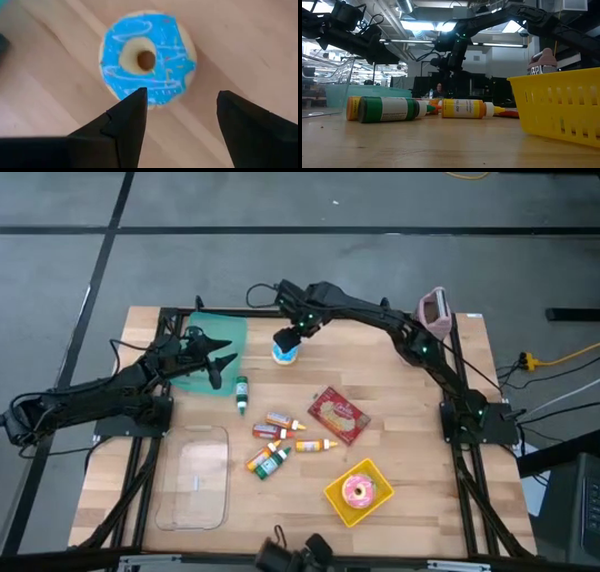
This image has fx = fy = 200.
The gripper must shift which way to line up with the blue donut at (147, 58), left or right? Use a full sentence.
With respect to the fingers, the blue donut at (147, 58) is located on the left.
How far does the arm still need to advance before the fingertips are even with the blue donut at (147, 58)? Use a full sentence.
Along the tool axis, the blue donut at (147, 58) sits beyond the tool tip by 6.1 cm.
